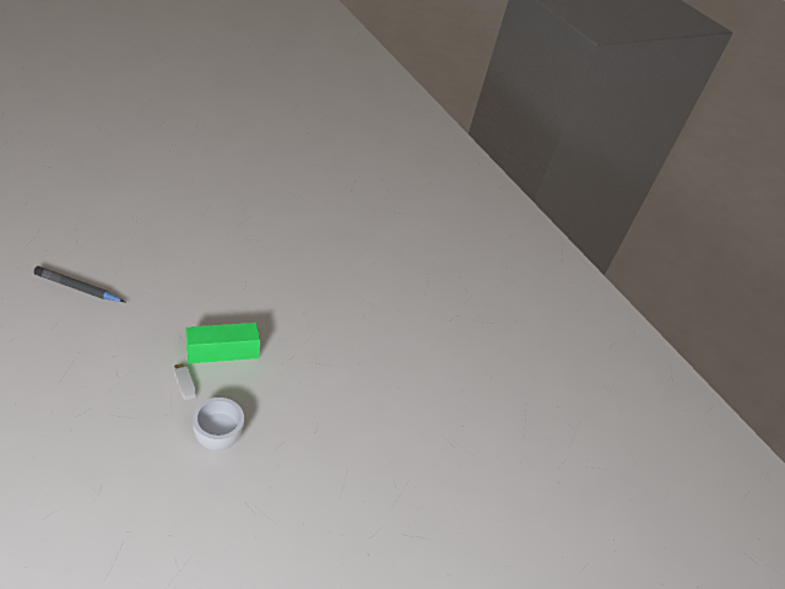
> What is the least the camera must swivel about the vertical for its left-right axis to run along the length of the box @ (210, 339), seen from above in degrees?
15°
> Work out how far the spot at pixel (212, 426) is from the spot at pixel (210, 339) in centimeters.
9 centimeters
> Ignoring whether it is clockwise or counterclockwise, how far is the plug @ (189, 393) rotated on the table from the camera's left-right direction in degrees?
63°
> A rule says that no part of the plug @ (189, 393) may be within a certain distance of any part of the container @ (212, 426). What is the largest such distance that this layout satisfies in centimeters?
2 centimeters
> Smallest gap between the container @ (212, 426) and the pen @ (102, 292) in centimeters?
16 centimeters
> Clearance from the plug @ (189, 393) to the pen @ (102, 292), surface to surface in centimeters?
10 centimeters
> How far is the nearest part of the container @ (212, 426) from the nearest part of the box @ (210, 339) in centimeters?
6 centimeters
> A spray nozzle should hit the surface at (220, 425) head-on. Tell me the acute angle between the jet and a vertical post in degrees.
0°
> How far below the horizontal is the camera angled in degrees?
43°
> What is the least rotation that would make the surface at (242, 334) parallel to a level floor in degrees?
0°
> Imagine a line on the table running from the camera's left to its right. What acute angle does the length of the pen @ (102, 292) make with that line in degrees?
16°
